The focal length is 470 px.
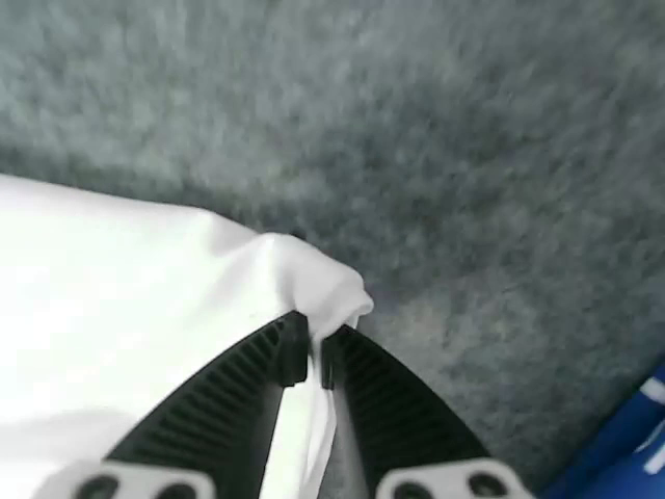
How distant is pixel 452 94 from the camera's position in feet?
0.35

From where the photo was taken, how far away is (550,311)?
13.1cm

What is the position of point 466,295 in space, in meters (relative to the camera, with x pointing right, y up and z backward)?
(0.034, -0.013, -0.129)

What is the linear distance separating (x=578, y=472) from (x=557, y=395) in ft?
0.08

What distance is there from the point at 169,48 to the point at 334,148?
0.140 feet

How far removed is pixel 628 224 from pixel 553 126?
1.32 inches

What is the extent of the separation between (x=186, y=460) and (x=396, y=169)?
0.251 feet

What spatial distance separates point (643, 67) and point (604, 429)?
10.2 centimetres

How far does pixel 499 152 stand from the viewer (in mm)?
112

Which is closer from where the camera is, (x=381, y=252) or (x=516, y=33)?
(x=516, y=33)

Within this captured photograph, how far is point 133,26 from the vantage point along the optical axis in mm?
103

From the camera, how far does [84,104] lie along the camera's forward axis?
0.363ft

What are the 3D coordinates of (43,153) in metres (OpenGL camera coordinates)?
(-0.074, 0.024, -0.116)

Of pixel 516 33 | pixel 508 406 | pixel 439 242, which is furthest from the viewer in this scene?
pixel 508 406

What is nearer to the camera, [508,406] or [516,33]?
[516,33]

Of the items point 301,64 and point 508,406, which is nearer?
point 301,64

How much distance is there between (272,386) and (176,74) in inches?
2.93

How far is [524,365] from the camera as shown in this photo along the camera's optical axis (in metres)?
0.14

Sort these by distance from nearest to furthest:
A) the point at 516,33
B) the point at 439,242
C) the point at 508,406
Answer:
the point at 516,33 < the point at 439,242 < the point at 508,406

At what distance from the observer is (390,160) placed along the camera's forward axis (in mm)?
114

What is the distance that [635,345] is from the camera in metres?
0.14

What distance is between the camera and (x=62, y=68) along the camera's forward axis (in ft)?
0.35

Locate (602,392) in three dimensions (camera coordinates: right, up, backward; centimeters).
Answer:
(7.8, -4.3, -14.2)
